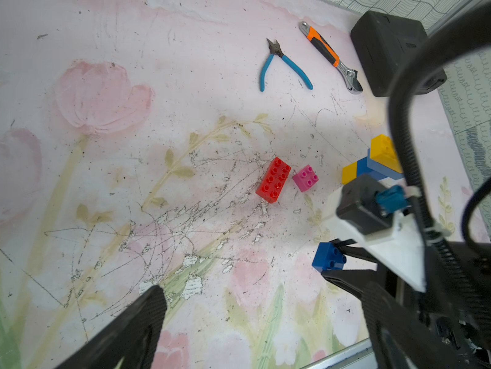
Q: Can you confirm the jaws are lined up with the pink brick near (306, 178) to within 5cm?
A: Nope.
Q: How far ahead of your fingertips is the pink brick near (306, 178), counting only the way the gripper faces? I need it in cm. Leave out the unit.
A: 25.1
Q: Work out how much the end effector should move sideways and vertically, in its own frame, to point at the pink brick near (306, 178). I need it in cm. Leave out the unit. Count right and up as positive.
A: [7.1, -6.9]
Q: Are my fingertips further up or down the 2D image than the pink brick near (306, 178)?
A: Down.
